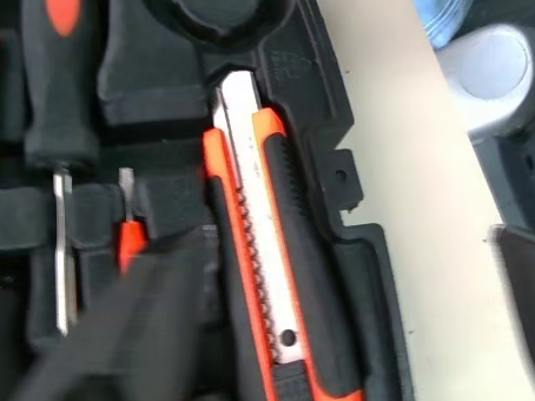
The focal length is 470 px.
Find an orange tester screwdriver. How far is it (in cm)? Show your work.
Position in the image: (299, 381)
Edges: (225, 286), (332, 271)
Apparent size = √((332 − 225)² + (286 − 271)²) = 108 px
Actual size ≈ 3.4 cm
Depth = focal length × actual size ÷ apparent size = 470 × 3.4 ÷ 108 = 14.8 cm
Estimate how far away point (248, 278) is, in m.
0.146
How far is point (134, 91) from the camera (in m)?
0.159
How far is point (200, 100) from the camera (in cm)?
16.5
